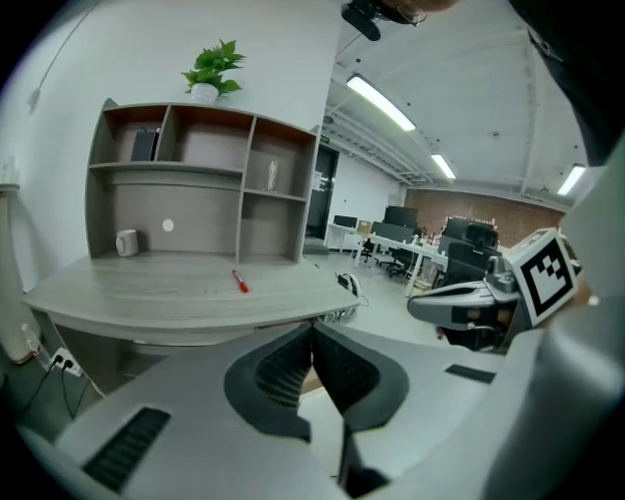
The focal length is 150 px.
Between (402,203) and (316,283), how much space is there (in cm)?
553.4

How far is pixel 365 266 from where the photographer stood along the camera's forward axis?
128.28 inches

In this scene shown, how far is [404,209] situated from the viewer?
7.198ft

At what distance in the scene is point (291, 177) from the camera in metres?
0.65

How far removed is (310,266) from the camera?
644 millimetres

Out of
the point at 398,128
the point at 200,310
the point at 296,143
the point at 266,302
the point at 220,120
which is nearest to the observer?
the point at 200,310

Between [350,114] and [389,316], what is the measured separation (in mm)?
3125

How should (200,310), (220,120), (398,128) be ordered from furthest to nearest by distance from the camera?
(398,128), (220,120), (200,310)

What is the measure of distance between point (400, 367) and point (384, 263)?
388.5 cm

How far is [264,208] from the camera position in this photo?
2.097 feet

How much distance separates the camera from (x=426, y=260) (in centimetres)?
194.2

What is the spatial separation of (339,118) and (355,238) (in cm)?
291.7

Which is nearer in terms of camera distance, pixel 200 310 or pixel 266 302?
pixel 200 310

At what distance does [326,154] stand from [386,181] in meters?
2.15

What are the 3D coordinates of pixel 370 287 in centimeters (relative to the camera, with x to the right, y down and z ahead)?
(88.2, 56.9, 220.5)

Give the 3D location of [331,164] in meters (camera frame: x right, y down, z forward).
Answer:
(0.454, -2.086, 3.404)

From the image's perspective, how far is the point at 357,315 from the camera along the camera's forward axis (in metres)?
1.48

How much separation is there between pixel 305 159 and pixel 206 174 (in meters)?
0.41

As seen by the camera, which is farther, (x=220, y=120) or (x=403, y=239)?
(x=403, y=239)

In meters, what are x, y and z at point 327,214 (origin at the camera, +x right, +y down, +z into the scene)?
(0.363, -0.879, 3.718)

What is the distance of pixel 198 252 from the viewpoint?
0.56 metres

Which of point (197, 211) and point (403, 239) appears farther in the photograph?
point (403, 239)

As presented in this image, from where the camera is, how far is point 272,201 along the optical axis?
0.65 m
